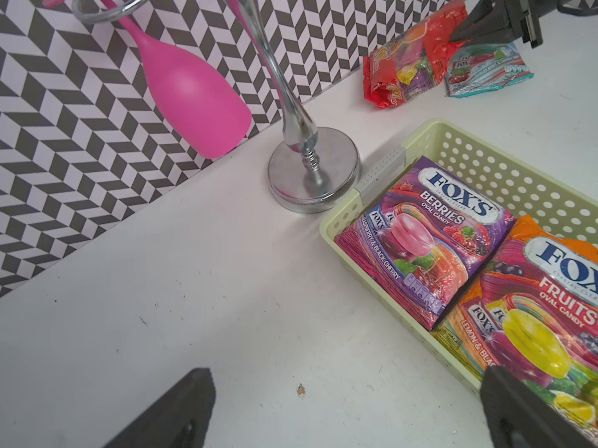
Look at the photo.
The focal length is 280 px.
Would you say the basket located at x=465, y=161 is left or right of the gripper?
From what I can see, right.
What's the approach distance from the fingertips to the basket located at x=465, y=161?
Roughly 288 millimeters.
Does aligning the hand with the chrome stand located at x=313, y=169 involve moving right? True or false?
false
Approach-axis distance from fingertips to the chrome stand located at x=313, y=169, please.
345 millimeters.
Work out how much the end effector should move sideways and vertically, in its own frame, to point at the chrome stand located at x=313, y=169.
The gripper should go 29 millimeters left and 50 millimeters down.
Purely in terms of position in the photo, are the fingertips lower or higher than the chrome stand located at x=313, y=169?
The fingertips are lower in the photo.
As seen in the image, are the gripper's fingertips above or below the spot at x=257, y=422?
In the image, the gripper's fingertips are above the spot at x=257, y=422.
